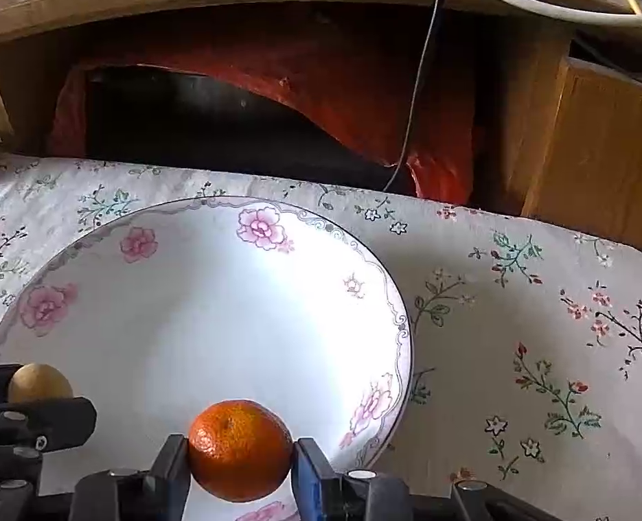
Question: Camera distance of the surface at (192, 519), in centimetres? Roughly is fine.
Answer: ~16 cm

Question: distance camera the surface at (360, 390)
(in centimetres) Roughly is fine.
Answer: ~20 cm

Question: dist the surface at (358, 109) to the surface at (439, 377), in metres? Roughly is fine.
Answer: ~0.23 m

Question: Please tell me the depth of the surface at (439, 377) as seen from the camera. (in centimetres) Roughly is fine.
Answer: ~22 cm

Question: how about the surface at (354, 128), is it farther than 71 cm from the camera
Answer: no

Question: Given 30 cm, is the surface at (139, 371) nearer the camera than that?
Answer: yes

